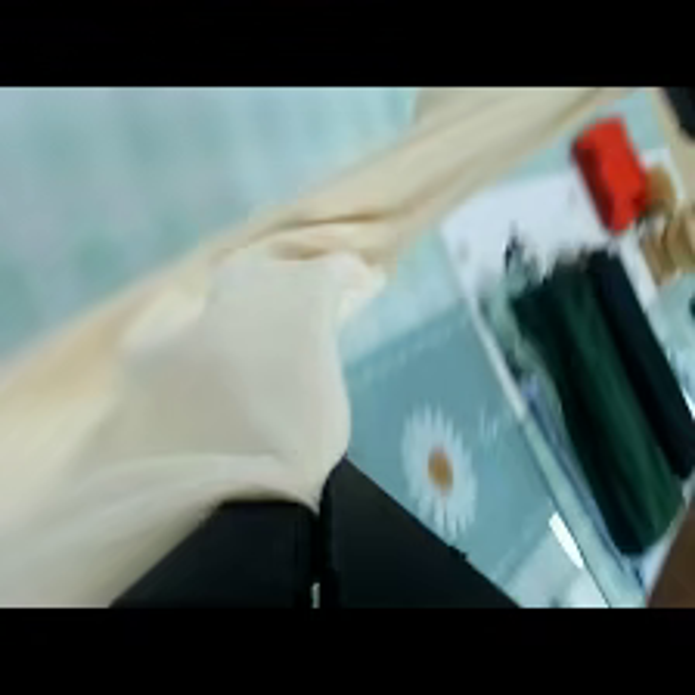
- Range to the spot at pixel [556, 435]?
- Approximately 94.1 cm.
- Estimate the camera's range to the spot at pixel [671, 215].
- Approximately 136.1 cm.
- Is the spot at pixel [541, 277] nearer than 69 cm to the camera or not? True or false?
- False.
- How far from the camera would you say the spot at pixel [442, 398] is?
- Approximately 80.0 cm.
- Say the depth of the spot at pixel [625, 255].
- Approximately 126.2 cm.
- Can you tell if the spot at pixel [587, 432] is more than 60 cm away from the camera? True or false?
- True.
